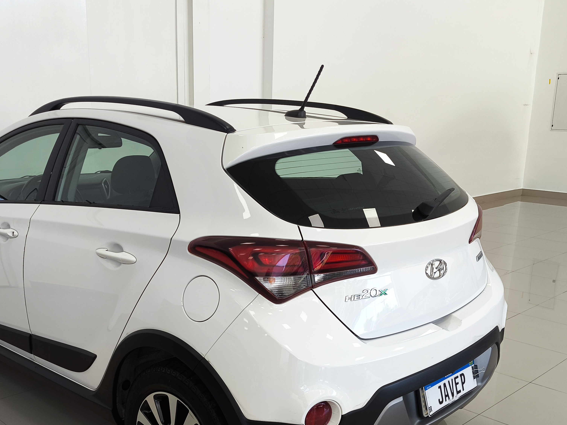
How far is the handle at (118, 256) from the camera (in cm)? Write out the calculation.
Edge pixels: (95, 253), (136, 259)
True size ≈ 14.8 cm
Size in pixels = √((136 - 95)² + (259 - 253)²) = 41 px
Focal length ≈ 630 px
Distance = focal length · true size / size in pixels = 630 · 14.8 / 41 = 227.4 cm
